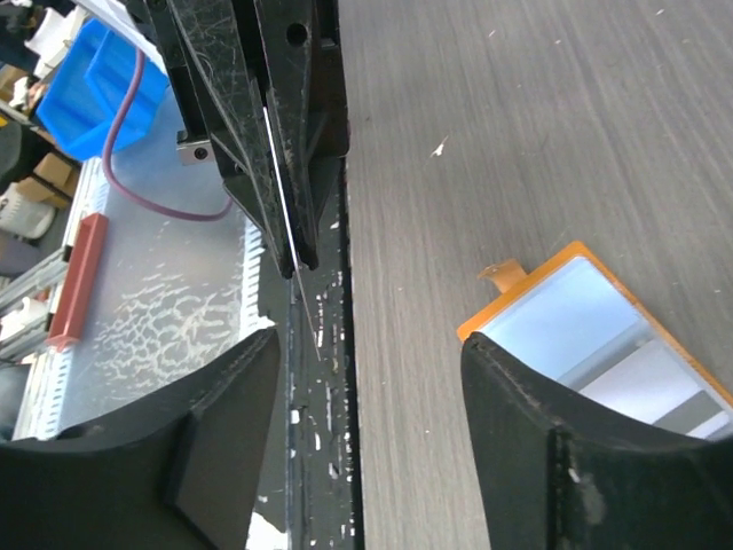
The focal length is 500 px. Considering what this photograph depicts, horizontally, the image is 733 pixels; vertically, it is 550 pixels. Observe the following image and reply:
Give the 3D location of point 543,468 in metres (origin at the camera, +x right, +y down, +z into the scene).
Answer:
(0.027, 0.029, 0.074)

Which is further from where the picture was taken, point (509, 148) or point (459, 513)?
point (509, 148)

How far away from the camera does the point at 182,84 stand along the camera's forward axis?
0.203m

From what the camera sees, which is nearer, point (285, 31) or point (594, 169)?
point (285, 31)

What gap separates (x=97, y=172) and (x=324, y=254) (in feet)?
2.016

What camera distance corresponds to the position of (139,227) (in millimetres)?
703

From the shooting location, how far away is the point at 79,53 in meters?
0.809

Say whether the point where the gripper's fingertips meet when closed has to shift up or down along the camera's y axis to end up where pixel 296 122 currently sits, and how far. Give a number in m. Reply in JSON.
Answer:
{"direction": "up", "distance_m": 0.073}

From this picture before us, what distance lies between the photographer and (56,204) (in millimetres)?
3074

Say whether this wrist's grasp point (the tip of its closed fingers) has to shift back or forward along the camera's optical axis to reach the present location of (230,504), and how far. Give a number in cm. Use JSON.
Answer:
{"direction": "back", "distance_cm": 4.9}

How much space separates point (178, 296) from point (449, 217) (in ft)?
1.137

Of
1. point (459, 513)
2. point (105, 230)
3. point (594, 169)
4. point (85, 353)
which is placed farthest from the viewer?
point (105, 230)

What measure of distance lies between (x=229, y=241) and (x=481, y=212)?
30.1cm

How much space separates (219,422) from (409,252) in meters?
0.328

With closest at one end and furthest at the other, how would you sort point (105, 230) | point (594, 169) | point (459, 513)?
point (459, 513) → point (594, 169) → point (105, 230)

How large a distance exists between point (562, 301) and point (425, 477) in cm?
14.8

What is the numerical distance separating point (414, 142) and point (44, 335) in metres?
0.600

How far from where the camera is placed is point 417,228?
1.363 feet

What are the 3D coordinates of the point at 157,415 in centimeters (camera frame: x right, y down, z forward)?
(-3.5, 2.3, 8.2)

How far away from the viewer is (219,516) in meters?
0.092

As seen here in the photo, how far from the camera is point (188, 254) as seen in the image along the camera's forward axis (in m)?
0.600

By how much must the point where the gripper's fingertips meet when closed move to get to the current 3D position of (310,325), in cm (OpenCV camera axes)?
(-4.9, 2.6, 29.3)

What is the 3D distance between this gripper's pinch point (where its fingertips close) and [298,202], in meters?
0.054

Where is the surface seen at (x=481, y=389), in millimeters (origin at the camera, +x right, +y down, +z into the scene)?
(27, 27, 115)

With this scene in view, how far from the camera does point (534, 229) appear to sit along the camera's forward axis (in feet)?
1.153

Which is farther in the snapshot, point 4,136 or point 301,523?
point 4,136

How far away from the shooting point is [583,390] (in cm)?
28.3
